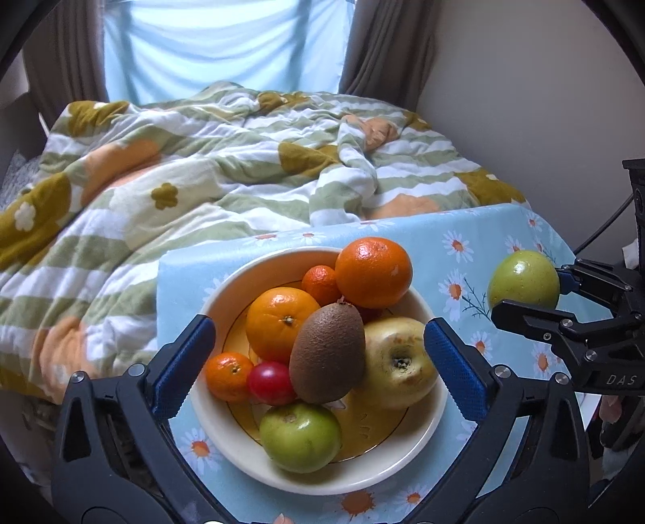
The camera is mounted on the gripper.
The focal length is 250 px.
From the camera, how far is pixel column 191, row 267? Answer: 9.0 in
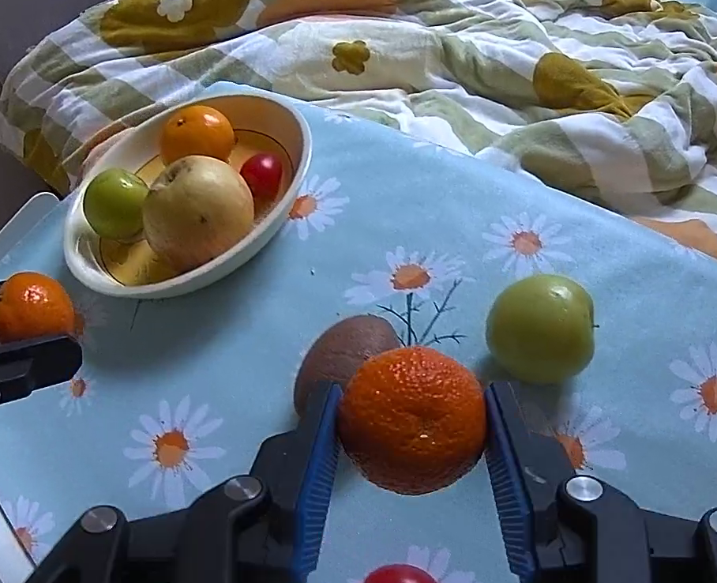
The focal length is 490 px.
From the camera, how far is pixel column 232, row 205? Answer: 11.0 in
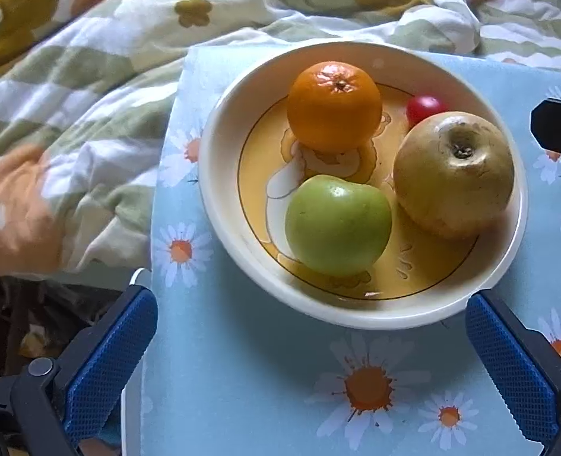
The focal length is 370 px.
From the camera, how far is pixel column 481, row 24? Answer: 24.2 in
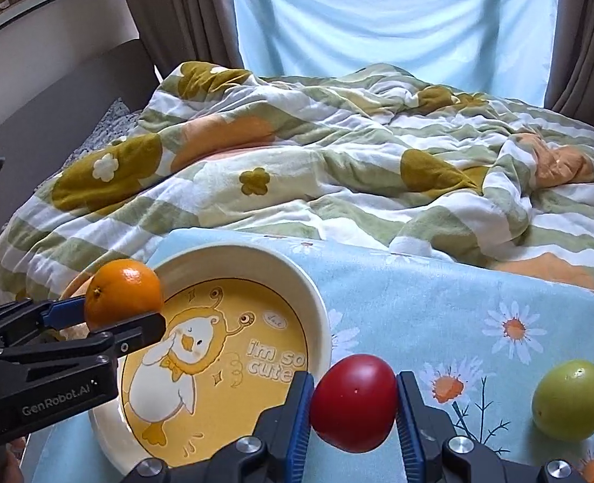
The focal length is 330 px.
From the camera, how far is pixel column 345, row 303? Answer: 10.2 in
